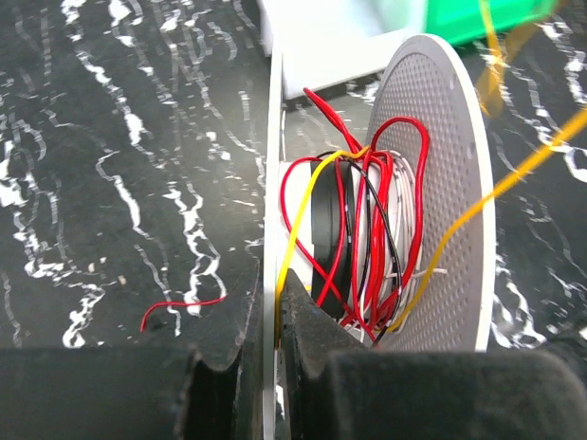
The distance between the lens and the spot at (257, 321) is 9.3 cm.
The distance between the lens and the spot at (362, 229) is 17.3 cm.
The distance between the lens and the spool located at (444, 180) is 14.9 cm.
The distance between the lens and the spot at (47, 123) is 35.1 cm.
